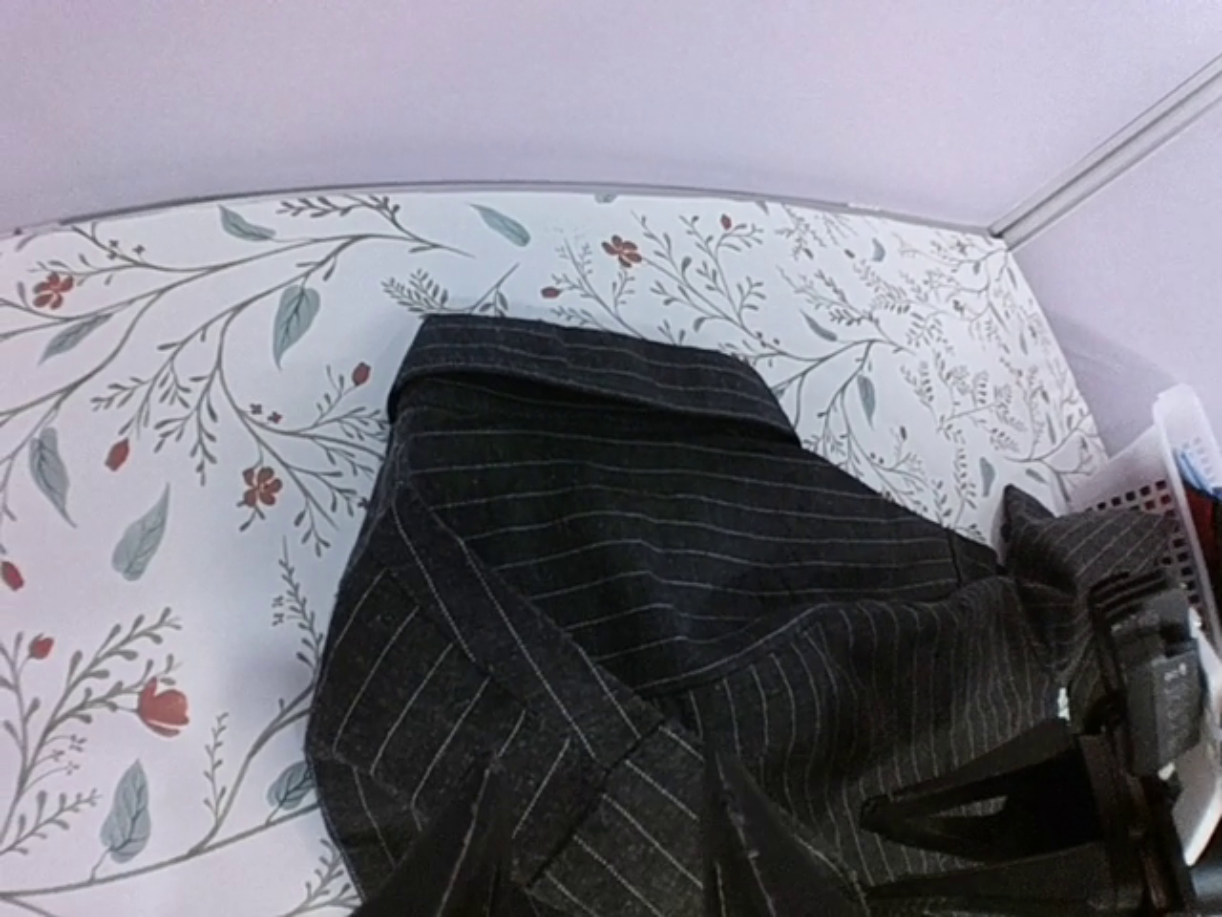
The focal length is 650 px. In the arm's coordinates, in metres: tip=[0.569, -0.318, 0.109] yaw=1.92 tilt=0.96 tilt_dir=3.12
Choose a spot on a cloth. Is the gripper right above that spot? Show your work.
Cloth: pixel (608, 577)
Where the gripper would land: (450, 750)
Gap right in the image ≈ 0.042 m
Gap up in the image ≈ 0.054 m
Image right, in the arm's axes = (cos(yaw), sin(yaw)) = (cos(1.92), sin(1.92)) = (-0.342, 0.940)
Image up, in the arm's axes = (-sin(yaw), cos(yaw)) = (-0.940, -0.342)
Move = gap right × image right + gap up × image up = 0.042 × (-0.342, 0.940) + 0.054 × (-0.940, -0.342) = (-0.065, 0.021) m
Target = tip + move = (0.569, -0.318) + (-0.065, 0.021) = (0.504, -0.297) m
Distance to move = √((-0.065)² + 0.021²) = 0.068 m
Lined up (within 0.02 m)? 0.068 ≥ 0.02, so no
